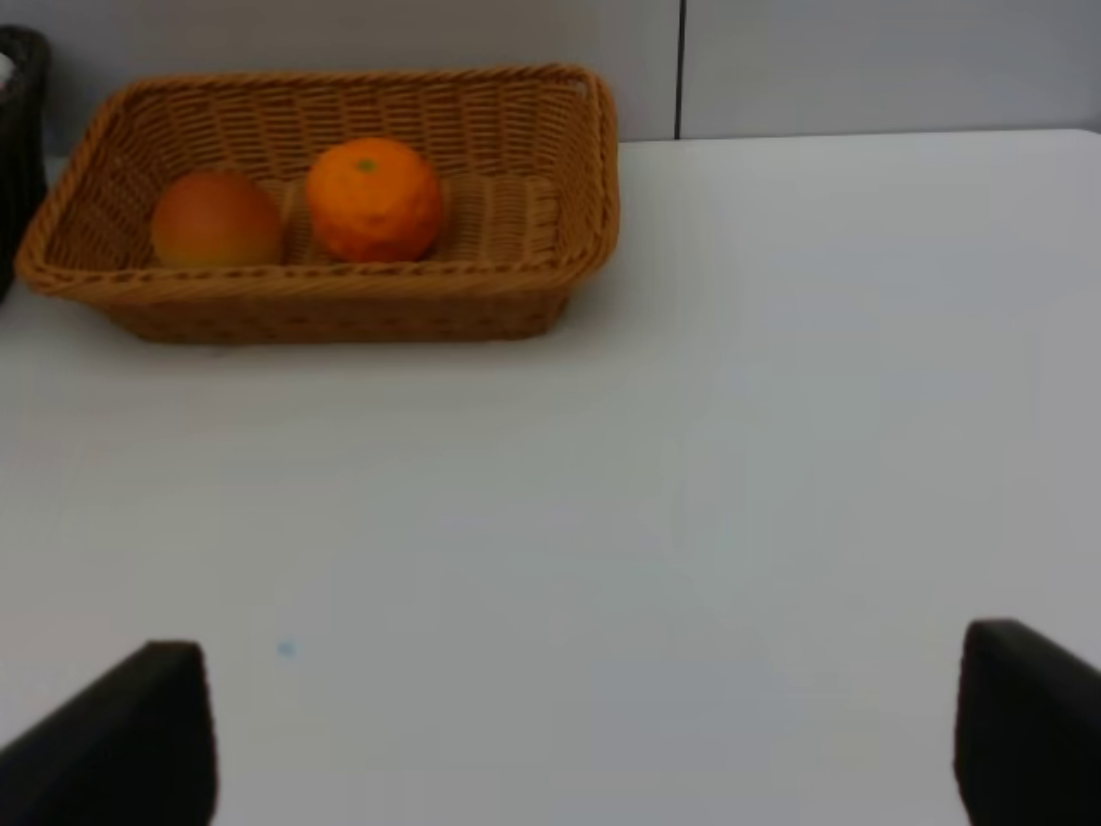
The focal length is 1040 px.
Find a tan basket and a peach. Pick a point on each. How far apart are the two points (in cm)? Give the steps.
Tan basket: at (344, 310), depth ~ 53.1 cm
Peach: at (215, 219), depth ~ 55.1 cm
Difference in the image plane ~ 8.6 cm
Depth difference = 55.1 - 53.1 = 2.0 cm
Distance = sqrt(difference in the image plane**2 + depth difference**2) = sqrt(8.6**2 + 2.0**2) = 8.8 cm
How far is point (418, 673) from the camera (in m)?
0.425
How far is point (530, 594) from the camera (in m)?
0.449
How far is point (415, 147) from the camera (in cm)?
65.6
